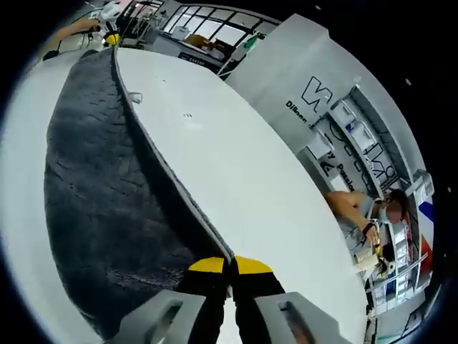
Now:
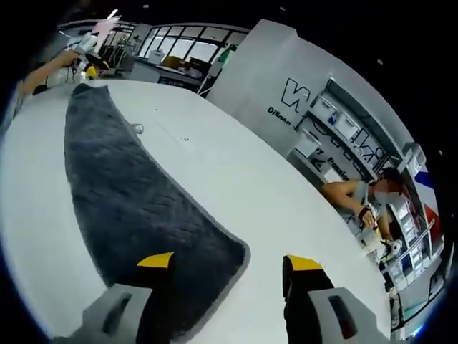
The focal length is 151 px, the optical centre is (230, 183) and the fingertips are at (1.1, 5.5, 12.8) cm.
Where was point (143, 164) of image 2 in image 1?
[127, 136]
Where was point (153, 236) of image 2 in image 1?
[113, 224]
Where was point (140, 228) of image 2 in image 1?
[99, 213]
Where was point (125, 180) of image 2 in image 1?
[101, 152]
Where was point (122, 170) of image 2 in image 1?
[101, 142]
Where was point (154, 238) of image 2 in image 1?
[114, 227]
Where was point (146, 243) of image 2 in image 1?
[104, 231]
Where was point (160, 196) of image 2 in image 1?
[136, 174]
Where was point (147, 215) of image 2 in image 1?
[113, 196]
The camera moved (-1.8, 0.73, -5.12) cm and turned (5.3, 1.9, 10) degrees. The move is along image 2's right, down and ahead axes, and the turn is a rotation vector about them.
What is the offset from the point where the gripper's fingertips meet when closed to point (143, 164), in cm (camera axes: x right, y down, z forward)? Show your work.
Match in image 1: (127, 136)
Lens distortion: too large to triangulate
Depth by eye ≈ 23.1 cm
Right of the camera ≈ -15.2 cm
Down from the camera ≈ -3.3 cm
From the fingertips = (right, down, depth) − fingertips = (-15.2, -3.3, 23.1) − (1.1, 5.5, 12.8) = (-16.3, -8.8, 10.3) cm
Would closing now pinch that exact spot? no
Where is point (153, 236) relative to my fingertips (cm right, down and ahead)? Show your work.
Match in image 1: (113, 224)
Lens distortion: too large to triangulate
Depth by eye ≈ 15.8 cm
Right of the camera ≈ -9.3 cm
Down from the camera ≈ 6.4 cm
From the fingertips = (right, down, depth) − fingertips = (-9.3, 6.4, 15.8) − (1.1, 5.5, 12.8) = (-10.4, 0.9, 3.0) cm
Would closing now pinch that exact spot? no
